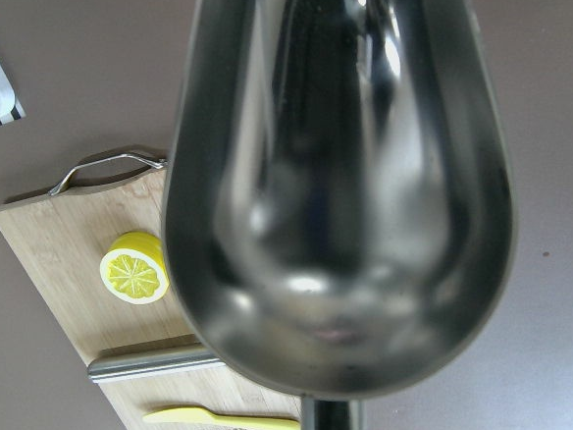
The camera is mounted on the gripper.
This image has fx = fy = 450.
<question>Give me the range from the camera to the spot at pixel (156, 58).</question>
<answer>About 34.0 cm.</answer>
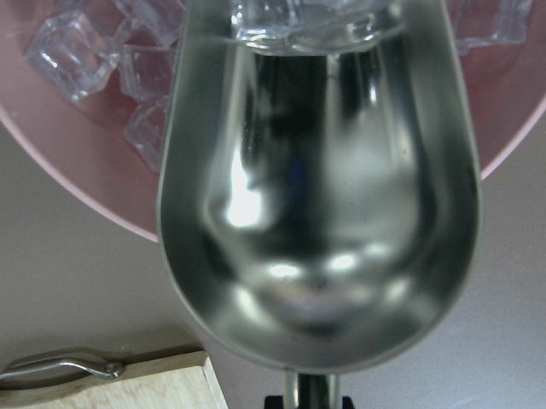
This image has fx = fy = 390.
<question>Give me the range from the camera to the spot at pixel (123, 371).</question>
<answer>About 27.6 cm.</answer>
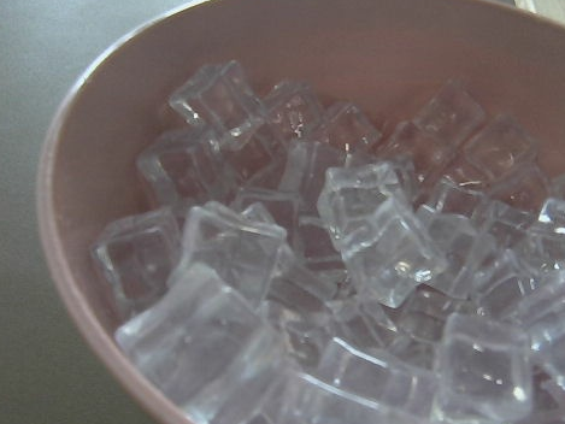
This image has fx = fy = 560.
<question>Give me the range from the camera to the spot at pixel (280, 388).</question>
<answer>About 11.8 cm.</answer>
